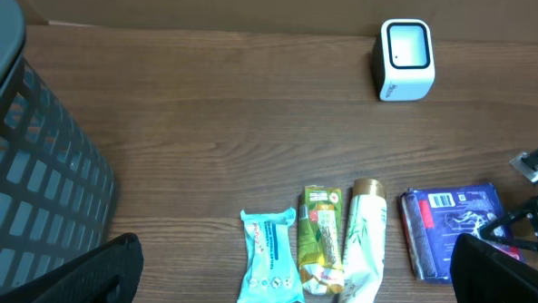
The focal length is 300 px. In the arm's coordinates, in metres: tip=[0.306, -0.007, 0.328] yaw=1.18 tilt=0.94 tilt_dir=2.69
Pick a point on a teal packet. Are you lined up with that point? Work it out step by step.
Teal packet: pixel (270, 289)
Where the gripper would land, going straight down: (270, 286)
Error right in the picture: about 0.001 m
Error up in the picture: about -0.004 m
Picture right, in the arm's axes = (cos(yaw), sin(yaw)) = (cos(1.18), sin(1.18)) = (0.381, 0.925)
Picture up, in the arm's axes = (-sin(yaw), cos(yaw)) = (-0.925, 0.381)
Move = error right * picture right + error up * picture up = 0.001 * (0.381, 0.925) + (-0.004) * (-0.925, 0.381) = (0.004, -0.001) m
New position = tip + move = (0.306, -0.007) + (0.004, -0.001) = (0.310, -0.008) m
Length of the move = sqrt(0.004^2 + (-0.001)^2) = 0.004 m
Lined up (within 0.02 m)? 0.004 < 0.02, so yes
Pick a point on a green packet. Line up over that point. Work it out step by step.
Green packet: pixel (321, 200)
Where the gripper would land, going straight down: (270, 286)
Error right in the picture: about 0.064 m
Error up in the picture: about 0.104 m
Picture right, in the arm's axes = (cos(yaw), sin(yaw)) = (cos(1.18), sin(1.18)) = (0.381, 0.925)
Picture up, in the arm's axes = (-sin(yaw), cos(yaw)) = (-0.925, 0.381)
Move = error right * picture right + error up * picture up = 0.064 * (0.381, 0.925) + 0.104 * (-0.925, 0.381) = (-0.072, 0.099) m
New position = tip + move = (0.306, -0.007) + (-0.072, 0.099) = (0.234, 0.092) m
Length of the move = sqrt((-0.072)^2 + 0.099^2) = 0.122 m
Lined up already (within 0.02 m)? 0.122 >= 0.02, so no
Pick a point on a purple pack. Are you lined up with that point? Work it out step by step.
Purple pack: pixel (445, 212)
Where the gripper would land, going straight down: (270, 286)
Error right in the picture: about 0.229 m
Error up in the picture: about 0.089 m
Picture right, in the arm's axes = (cos(yaw), sin(yaw)) = (cos(1.18), sin(1.18)) = (0.381, 0.925)
Picture up, in the arm's axes = (-sin(yaw), cos(yaw)) = (-0.925, 0.381)
Move = error right * picture right + error up * picture up = 0.229 * (0.381, 0.925) + 0.089 * (-0.925, 0.381) = (0.005, 0.246) m
New position = tip + move = (0.306, -0.007) + (0.005, 0.246) = (0.311, 0.239) m
Length of the move = sqrt(0.005^2 + 0.246^2) = 0.246 m
Lined up (within 0.02 m)? 0.246 >= 0.02, so no
